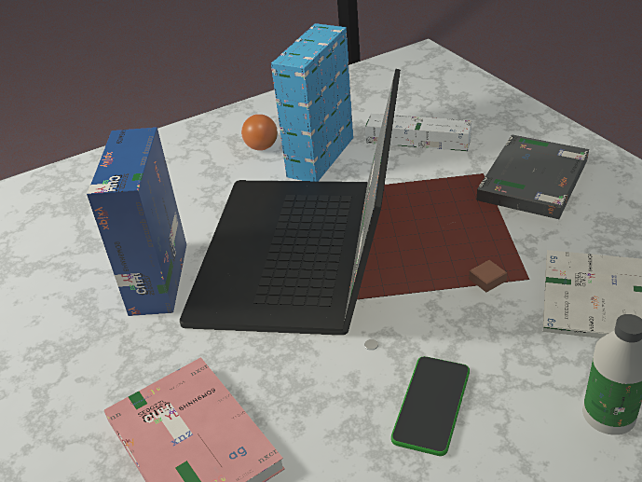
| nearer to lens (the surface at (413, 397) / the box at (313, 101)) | surface at (413, 397) |
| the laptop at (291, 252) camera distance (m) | 1.17 |
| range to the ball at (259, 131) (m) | 1.38 |
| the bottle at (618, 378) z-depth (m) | 0.82 |
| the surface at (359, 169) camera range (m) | 1.35 |
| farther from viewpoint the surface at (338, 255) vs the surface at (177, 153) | surface at (177, 153) |
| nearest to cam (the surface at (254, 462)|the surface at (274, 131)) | surface at (254, 462) |
